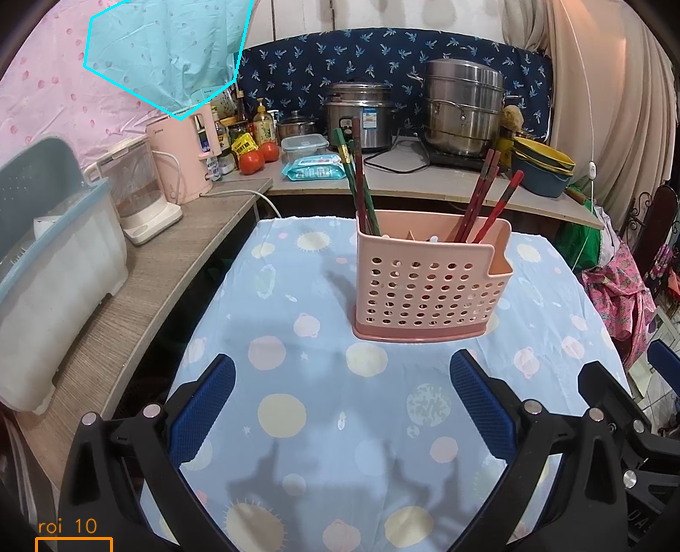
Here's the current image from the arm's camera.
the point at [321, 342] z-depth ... 319 mm
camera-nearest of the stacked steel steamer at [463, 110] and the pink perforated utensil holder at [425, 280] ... the pink perforated utensil holder
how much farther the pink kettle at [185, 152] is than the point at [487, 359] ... 235 mm
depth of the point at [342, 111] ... 760 mm
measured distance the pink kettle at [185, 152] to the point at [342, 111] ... 520 mm
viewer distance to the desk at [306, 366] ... 296 mm
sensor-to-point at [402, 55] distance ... 772 mm
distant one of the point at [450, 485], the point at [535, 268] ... the point at [535, 268]
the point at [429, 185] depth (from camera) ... 641 mm
